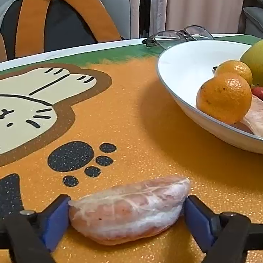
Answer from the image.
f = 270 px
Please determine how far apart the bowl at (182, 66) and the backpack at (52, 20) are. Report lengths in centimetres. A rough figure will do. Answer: Somewhere around 43cm.
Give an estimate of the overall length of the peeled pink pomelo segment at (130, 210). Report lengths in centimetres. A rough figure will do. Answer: My estimate is 7cm.
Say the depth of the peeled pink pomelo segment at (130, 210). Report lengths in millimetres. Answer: 138mm, roughly.
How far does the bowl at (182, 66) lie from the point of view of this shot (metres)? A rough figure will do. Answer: It's 0.27m away.
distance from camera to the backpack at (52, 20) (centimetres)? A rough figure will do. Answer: I'd estimate 57cm.
